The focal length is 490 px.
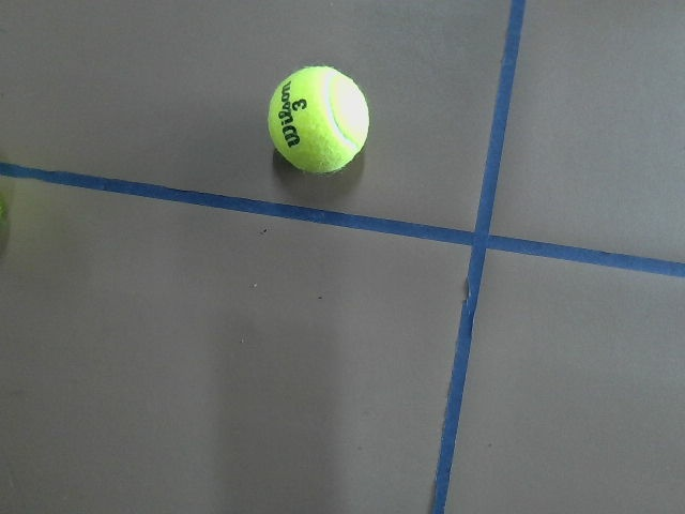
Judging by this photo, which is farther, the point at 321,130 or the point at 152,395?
the point at 152,395

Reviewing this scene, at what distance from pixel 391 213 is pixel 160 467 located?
26.1 cm

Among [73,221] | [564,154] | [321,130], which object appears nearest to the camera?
[321,130]

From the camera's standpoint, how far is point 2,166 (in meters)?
0.384

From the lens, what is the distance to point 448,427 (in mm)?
364

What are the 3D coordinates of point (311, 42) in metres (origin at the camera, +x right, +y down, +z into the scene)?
(-0.024, -0.159, 0.369)

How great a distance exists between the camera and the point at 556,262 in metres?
0.359

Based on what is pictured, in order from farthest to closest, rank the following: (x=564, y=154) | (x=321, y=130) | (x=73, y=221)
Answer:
(x=73, y=221)
(x=564, y=154)
(x=321, y=130)

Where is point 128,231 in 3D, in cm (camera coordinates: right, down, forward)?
(-16.4, -1.8, 37.8)

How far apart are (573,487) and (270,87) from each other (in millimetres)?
370

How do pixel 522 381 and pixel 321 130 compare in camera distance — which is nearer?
pixel 321 130

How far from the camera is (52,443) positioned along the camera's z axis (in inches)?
15.09

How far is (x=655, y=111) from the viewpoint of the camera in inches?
13.93

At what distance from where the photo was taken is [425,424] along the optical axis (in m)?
0.365

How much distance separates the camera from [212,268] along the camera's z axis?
0.375 meters

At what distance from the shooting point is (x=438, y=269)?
0.364m

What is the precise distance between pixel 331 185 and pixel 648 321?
249 millimetres

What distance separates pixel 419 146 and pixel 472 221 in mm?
68

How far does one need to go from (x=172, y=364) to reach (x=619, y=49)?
402mm

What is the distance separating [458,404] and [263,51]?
299mm

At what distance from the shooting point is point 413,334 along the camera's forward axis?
365 millimetres

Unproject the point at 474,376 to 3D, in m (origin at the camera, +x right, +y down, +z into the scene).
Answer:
(0.096, 0.089, 0.363)

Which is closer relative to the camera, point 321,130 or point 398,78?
point 321,130
